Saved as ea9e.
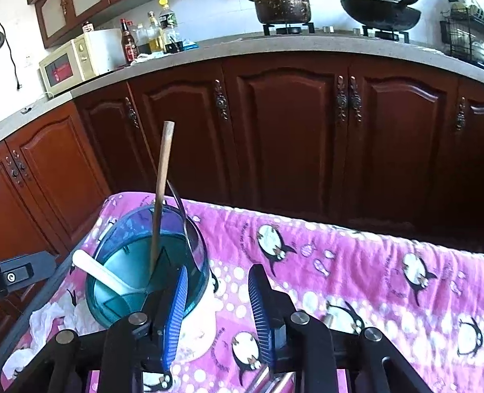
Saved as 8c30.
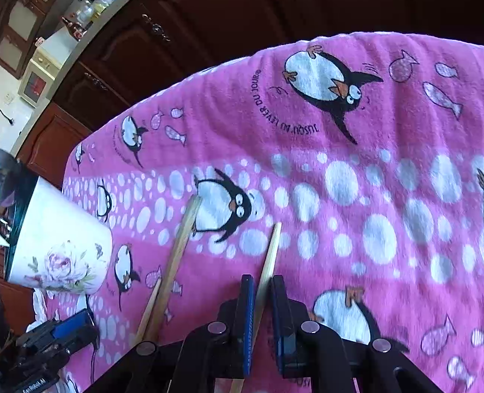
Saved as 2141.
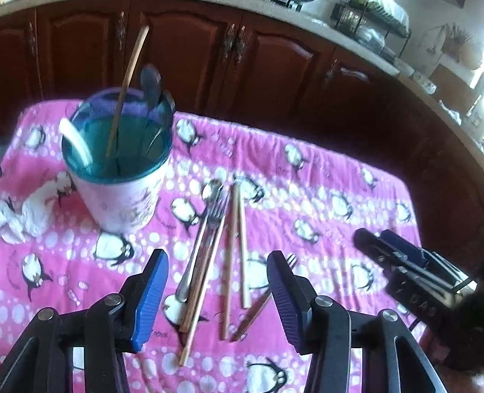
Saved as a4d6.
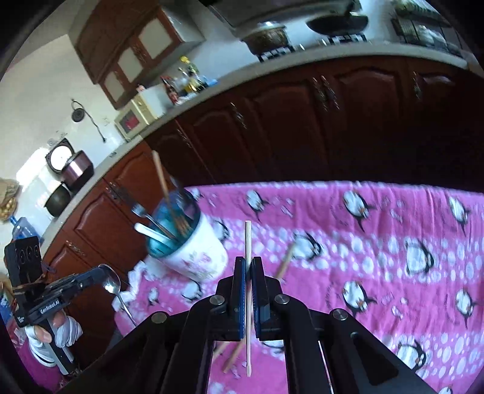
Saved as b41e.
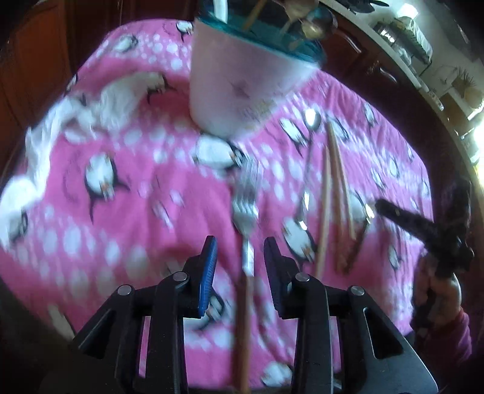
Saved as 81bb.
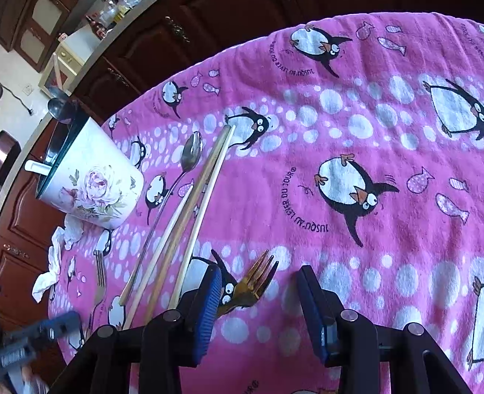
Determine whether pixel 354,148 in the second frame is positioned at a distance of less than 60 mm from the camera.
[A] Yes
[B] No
B
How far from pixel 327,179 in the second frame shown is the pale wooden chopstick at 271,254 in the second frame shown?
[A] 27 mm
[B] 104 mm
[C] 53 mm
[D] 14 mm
C
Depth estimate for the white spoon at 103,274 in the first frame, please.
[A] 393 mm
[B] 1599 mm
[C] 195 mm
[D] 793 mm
C
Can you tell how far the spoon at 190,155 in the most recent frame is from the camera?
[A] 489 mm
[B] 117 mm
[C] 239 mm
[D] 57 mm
C
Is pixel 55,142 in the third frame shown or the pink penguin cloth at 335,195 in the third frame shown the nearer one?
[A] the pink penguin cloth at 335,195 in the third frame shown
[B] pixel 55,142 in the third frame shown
B
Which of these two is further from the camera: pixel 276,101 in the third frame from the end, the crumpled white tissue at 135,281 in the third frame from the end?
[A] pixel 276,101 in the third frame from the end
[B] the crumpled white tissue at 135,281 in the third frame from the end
A
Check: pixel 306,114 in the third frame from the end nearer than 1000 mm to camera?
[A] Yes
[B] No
A
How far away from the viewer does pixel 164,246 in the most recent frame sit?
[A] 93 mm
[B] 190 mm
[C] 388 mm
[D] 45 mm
B
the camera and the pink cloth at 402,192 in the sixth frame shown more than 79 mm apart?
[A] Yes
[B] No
A
